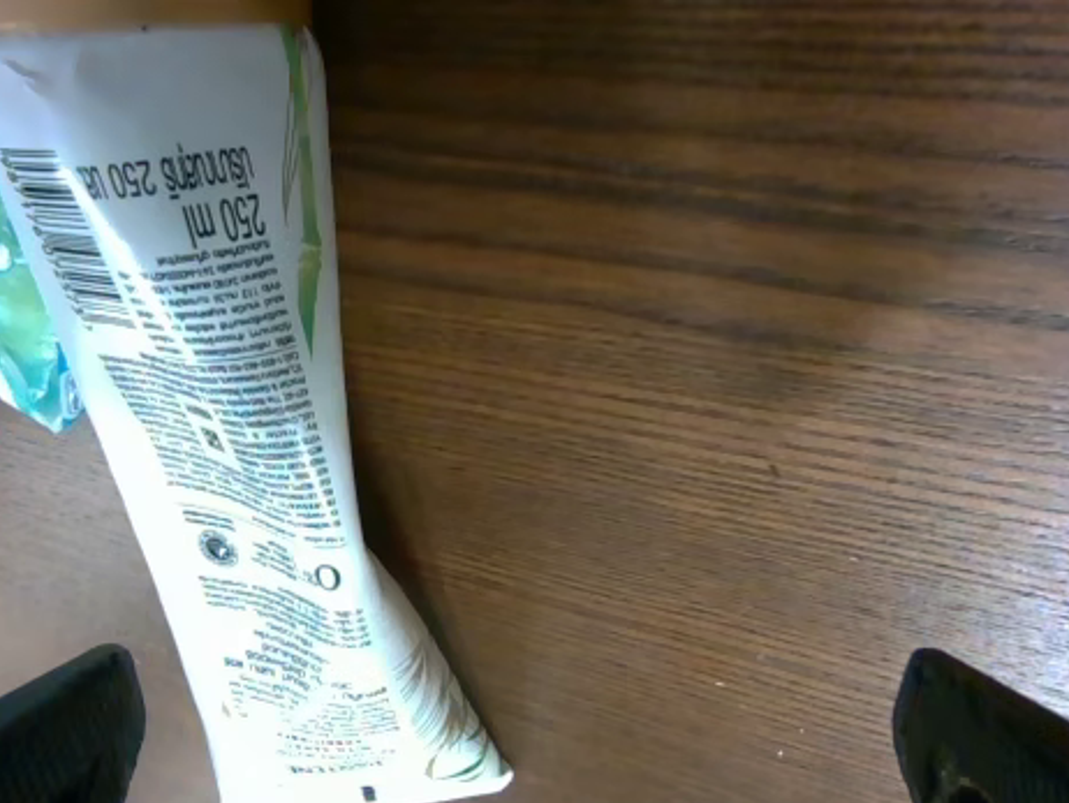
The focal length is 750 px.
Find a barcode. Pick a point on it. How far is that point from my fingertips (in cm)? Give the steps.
Where the fingertips would meet: pixel (507, 690), depth ≈ 9.5 cm
Barcode: pixel (35, 172), depth ≈ 9.4 cm
Ahead = object depth − fingertip depth = 9.4 − 9.5 = -0.1 cm
Right of the fingertips ≈ -6.0 cm
Down from the fingertips ≈ -6.5 cm
Total distance = √(ahead² + right² + down²) = √((-0.1)² + (-6.0)² + (-6.5)²) = 8.8 cm
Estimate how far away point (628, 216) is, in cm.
11.6
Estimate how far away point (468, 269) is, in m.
0.131
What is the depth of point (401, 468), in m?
0.160
